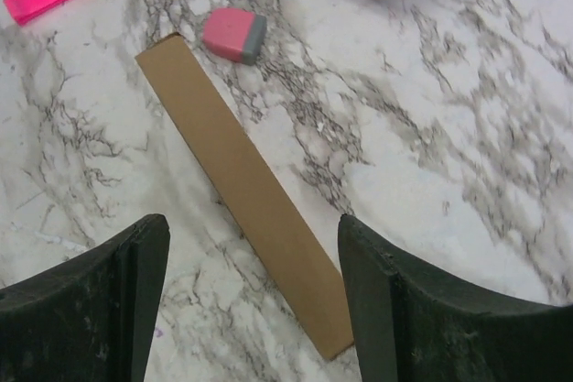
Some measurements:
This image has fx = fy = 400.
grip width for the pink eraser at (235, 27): 5.4 centimetres
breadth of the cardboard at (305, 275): 2.9 centimetres
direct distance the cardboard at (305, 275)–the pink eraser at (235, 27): 24.5 centimetres
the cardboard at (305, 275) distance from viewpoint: 20.1 centimetres
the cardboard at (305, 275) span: 19.7 centimetres
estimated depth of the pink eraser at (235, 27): 35.8 centimetres
